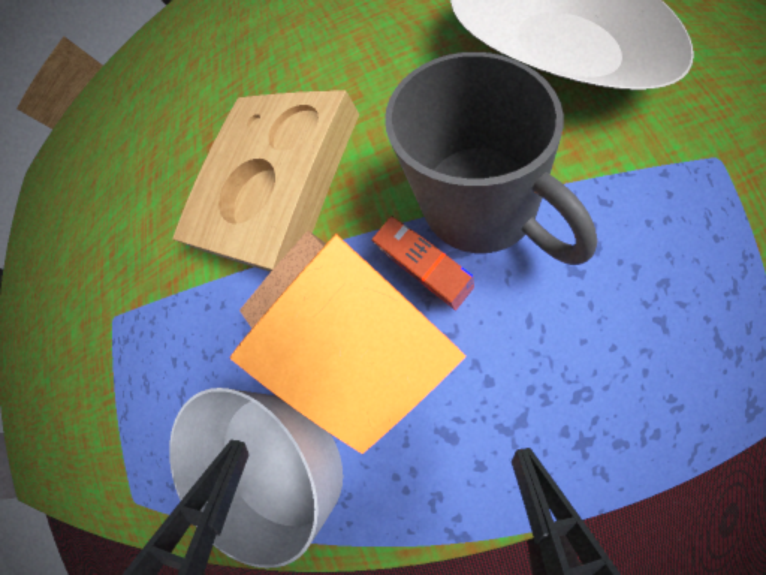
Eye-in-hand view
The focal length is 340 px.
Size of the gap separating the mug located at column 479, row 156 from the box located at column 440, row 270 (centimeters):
1
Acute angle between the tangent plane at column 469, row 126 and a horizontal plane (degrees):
90
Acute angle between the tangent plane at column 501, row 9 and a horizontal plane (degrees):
39
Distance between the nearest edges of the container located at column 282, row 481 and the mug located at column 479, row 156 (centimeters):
13
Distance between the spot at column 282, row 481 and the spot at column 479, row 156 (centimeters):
25
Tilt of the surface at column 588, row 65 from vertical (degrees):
90
